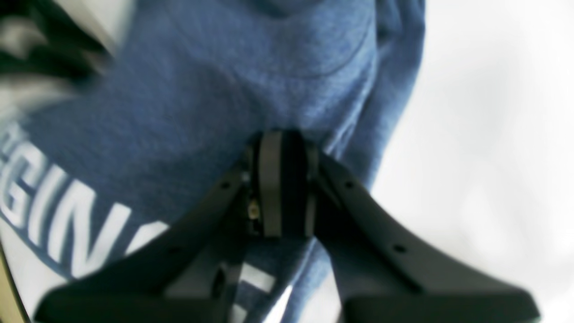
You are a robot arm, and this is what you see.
how far is the point at (466, 169) from the point at (424, 87) in real life
1: 4.2 cm
2: 1.7 cm
3: 2.6 cm
1

how far is the point at (419, 146) from the point at (492, 60) in real life
1: 3.5 cm
2: 5.2 cm
2

how far is the point at (558, 134) from the point at (517, 95) in real life
2.2 cm

What's the range from the camera to the point at (466, 169)?
1: 3.1 cm
2: 10.6 cm
3: 19.7 cm
4: 5.7 cm
2

From the camera, how far is the point at (275, 208)?
1: 5.3 cm
2: 16.1 cm
3: 9.2 cm
3

